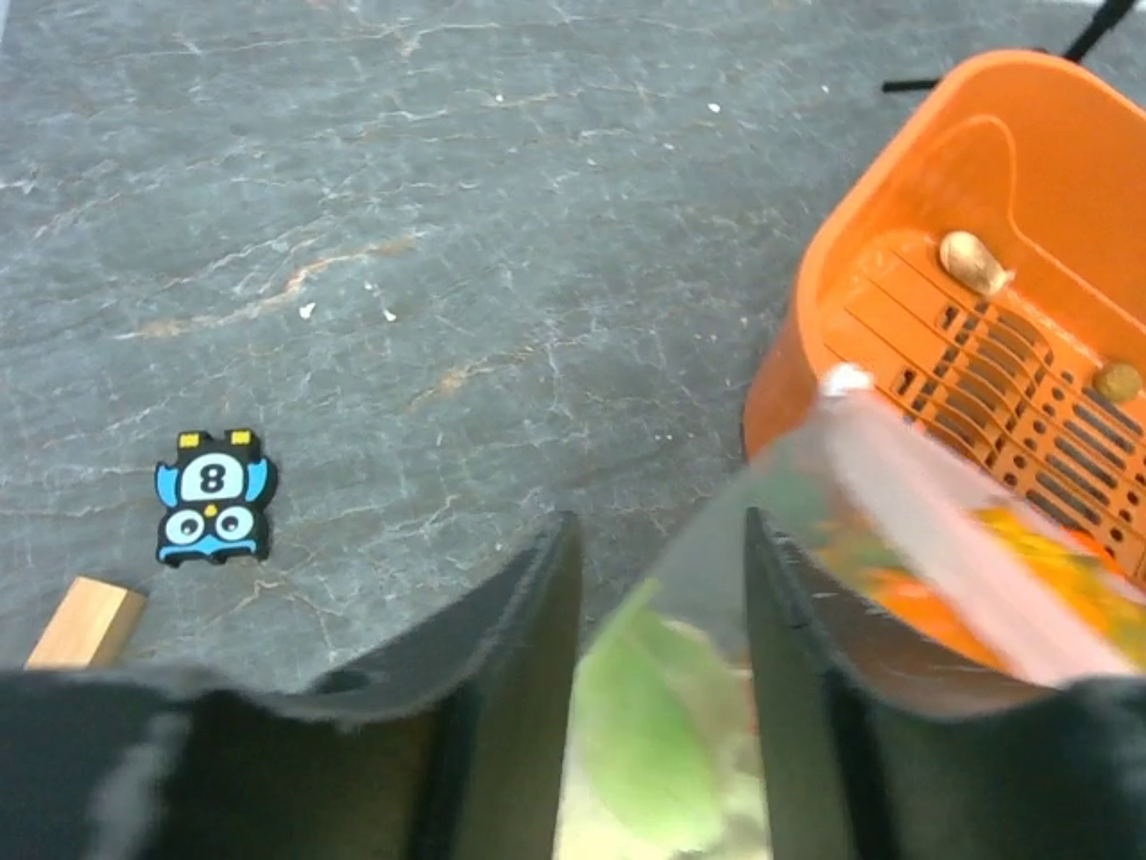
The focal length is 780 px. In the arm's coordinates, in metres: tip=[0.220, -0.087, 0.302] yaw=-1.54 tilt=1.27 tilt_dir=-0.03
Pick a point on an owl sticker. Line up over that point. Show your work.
Owl sticker: at (219, 482)
Going straight down, the gripper lands at: (558, 667)
Gap right in the image: about -0.179 m
Gap up in the image: about 0.087 m
Image right, in the arm's axes = (cos(yaw), sin(yaw)) = (cos(-1.54), sin(-1.54)) = (0.031, -1.000)
Image up, in the arm's axes = (-sin(yaw), cos(yaw)) = (1.000, 0.031)
Move = gap right * image right + gap up * image up = -0.179 * (0.031, -1.000) + 0.087 * (1.000, 0.031) = (0.081, 0.182) m
Goal = tip + move = (0.220, -0.087) + (0.081, 0.182) = (0.301, 0.095) m
Length of the move = sqrt(0.081^2 + 0.182^2) = 0.199 m
Lined up to begin with (within 0.02 m)? 0.199 >= 0.02, so no
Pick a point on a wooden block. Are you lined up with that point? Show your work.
Wooden block: at (86, 635)
Going straight down, the gripper lands at: (558, 667)
Gap right in the image: about -0.221 m
Gap up in the image: about 0.009 m
Image right, in the arm's axes = (cos(yaw), sin(yaw)) = (cos(-1.54), sin(-1.54)) = (0.031, -1.000)
Image up, in the arm's axes = (-sin(yaw), cos(yaw)) = (1.000, 0.031)
Move = gap right * image right + gap up * image up = -0.221 * (0.031, -1.000) + 0.009 * (1.000, 0.031) = (0.002, 0.221) m
Goal = tip + move = (0.220, -0.087) + (0.002, 0.221) = (0.222, 0.134) m
Length of the move = sqrt(0.002^2 + 0.221^2) = 0.221 m
Lined up (within 0.02 m)? 0.221 >= 0.02, so no
